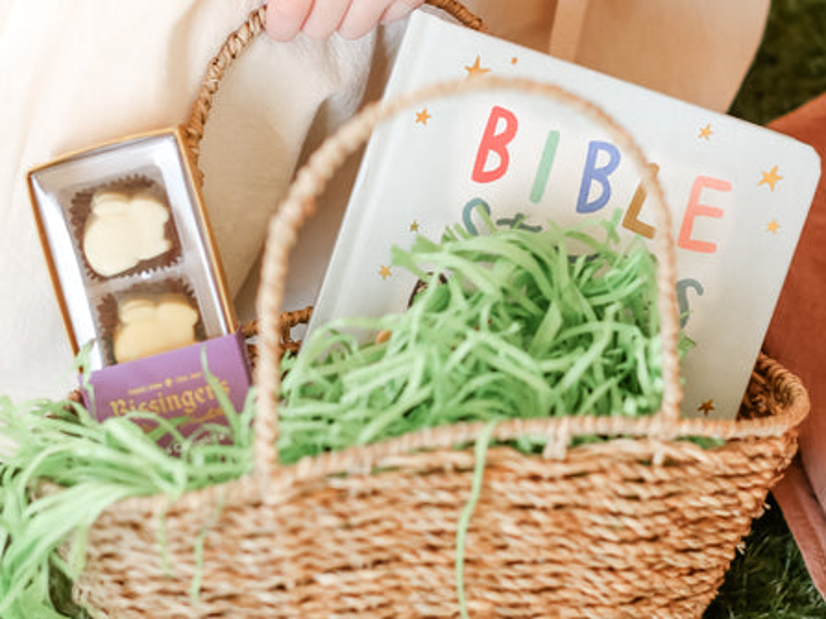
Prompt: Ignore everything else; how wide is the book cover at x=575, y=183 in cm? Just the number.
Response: 18.1

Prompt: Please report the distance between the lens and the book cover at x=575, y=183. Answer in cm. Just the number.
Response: 78.9

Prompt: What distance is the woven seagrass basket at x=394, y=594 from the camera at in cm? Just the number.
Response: 70.2

